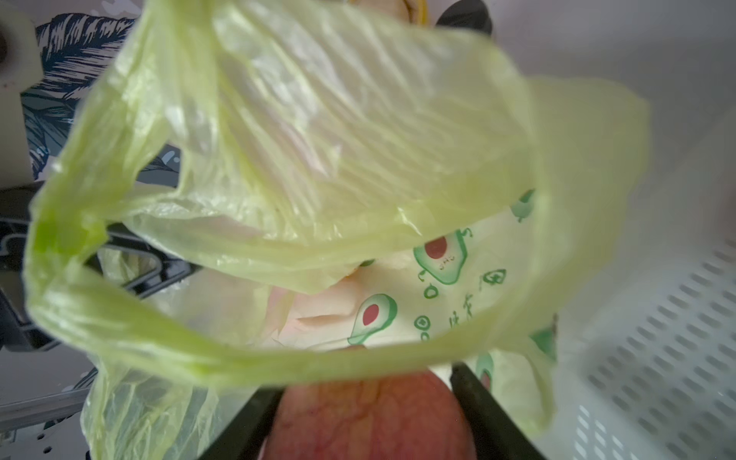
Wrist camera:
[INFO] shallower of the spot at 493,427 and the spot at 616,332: The spot at 493,427.
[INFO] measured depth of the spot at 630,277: 19.6 centimeters.
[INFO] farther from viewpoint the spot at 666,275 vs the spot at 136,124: The spot at 666,275.
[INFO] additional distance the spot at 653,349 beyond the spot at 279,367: 10.0 centimeters.
